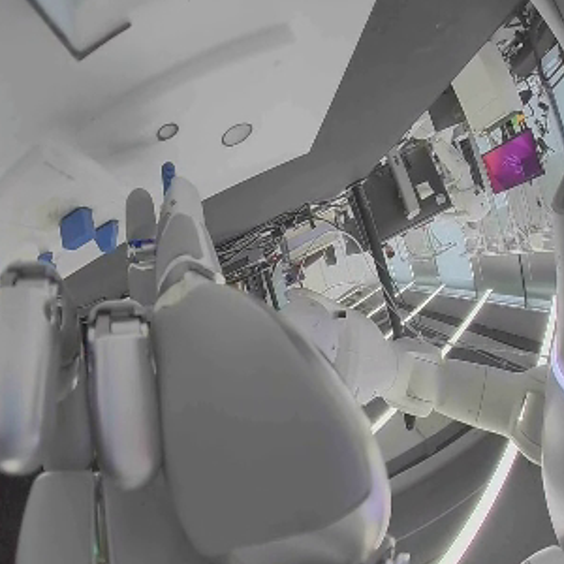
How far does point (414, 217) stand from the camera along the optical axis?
1.211 m

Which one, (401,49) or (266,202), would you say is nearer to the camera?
(401,49)

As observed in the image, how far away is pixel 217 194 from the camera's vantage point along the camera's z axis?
0.267 m

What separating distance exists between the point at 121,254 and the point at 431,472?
11.324ft

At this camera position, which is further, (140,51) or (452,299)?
(452,299)

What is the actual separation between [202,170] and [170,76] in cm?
9.6

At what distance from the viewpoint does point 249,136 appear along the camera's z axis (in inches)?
6.71

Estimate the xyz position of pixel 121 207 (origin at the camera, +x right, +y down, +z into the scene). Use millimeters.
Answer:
(-119, -46, 162)

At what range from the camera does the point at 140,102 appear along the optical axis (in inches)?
3.55

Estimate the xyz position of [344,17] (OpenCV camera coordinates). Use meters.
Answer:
(0.037, -0.106, 0.102)

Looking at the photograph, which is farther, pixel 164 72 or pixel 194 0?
pixel 164 72

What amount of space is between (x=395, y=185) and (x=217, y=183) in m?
1.251

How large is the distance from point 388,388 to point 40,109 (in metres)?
0.465

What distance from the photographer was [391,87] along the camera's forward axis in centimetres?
20.2

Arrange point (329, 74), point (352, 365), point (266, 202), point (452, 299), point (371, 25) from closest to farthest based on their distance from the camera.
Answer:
point (371, 25) < point (329, 74) < point (352, 365) < point (266, 202) < point (452, 299)

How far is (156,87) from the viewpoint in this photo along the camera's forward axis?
0.290 feet

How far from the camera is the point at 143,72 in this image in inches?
3.06

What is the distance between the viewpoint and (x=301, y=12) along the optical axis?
89 mm

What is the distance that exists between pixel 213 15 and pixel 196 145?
0.266ft

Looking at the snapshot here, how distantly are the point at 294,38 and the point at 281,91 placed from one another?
3.7 centimetres

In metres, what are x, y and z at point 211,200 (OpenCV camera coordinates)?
(-0.078, -0.075, 0.274)

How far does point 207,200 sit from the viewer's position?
0.876 ft

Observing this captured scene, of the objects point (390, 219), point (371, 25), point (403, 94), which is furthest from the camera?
point (390, 219)
